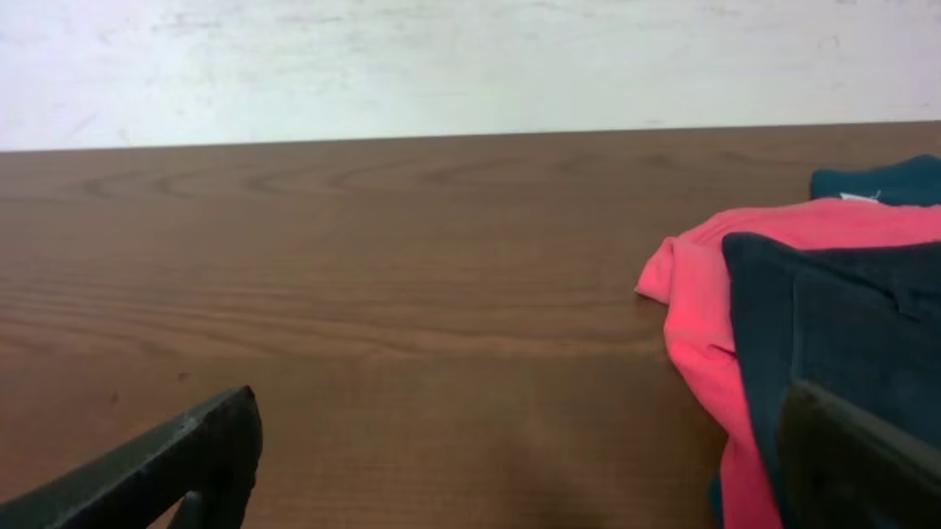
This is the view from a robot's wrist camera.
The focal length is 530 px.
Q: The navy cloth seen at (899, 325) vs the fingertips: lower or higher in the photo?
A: higher
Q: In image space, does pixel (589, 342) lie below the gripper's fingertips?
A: no
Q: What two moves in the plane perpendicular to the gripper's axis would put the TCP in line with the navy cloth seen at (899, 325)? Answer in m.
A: right by 0.214 m; down by 0.095 m
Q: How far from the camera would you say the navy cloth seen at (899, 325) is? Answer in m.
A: about 0.291 m
